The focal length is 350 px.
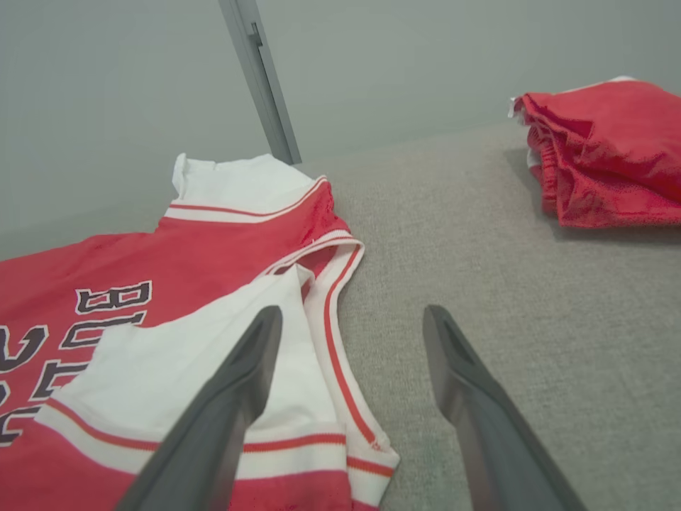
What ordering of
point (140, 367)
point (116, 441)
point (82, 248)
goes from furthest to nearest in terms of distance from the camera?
point (82, 248) → point (140, 367) → point (116, 441)

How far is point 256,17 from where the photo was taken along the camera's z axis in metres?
0.61

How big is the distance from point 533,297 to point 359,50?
58.5cm

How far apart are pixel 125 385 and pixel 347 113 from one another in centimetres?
62.3

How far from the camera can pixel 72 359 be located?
0.674ft

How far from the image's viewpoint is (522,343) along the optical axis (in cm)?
15.7

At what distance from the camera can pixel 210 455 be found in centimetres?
6.2

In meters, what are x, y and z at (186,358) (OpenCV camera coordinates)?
(-0.081, 0.054, 0.180)

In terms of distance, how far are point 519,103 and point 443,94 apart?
41.8 cm

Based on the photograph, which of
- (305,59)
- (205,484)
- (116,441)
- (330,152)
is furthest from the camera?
(330,152)

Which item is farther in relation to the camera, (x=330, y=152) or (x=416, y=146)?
(x=330, y=152)

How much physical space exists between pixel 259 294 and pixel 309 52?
0.57m

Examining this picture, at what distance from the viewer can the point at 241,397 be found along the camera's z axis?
7.7cm

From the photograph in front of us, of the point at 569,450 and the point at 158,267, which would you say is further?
the point at 158,267

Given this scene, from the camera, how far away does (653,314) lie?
0.16 m

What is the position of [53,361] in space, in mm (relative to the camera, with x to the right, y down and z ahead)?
(-178, 65, 209)

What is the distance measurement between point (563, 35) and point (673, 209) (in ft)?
1.84

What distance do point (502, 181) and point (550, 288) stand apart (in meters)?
0.12

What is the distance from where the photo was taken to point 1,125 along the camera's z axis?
0.73 m

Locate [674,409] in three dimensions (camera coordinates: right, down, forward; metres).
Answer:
(0.125, 0.057, 0.122)

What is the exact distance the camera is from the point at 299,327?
0.17m

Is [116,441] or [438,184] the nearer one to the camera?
[116,441]

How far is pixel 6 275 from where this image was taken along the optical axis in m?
0.31
